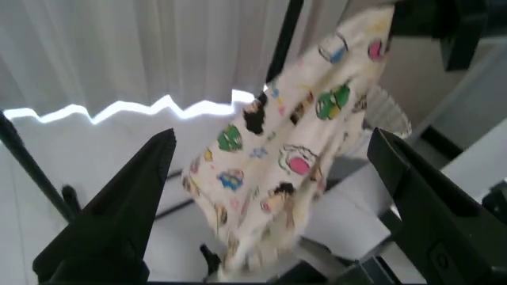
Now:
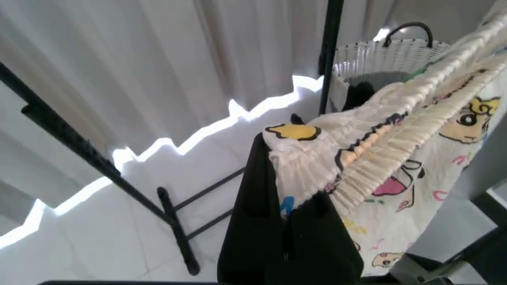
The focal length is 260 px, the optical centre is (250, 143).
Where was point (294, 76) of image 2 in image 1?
[234, 90]
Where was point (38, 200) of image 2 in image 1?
out of view
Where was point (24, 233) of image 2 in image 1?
out of view
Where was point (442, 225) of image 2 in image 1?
[356, 238]
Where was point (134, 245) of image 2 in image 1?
[14, 257]
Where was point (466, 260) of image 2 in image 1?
[391, 244]
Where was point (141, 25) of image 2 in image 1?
out of view
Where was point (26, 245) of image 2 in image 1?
out of view
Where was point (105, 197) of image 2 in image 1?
out of view
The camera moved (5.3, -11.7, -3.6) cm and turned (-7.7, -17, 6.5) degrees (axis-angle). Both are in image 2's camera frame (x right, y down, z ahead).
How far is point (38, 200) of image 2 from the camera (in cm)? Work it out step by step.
Same point in image 1: out of view, so can't triangulate
Estimated depth ≈ 116.7 cm
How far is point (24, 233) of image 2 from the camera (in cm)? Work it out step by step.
Same point in image 1: out of view, so can't triangulate
Estimated depth ≈ 109.4 cm
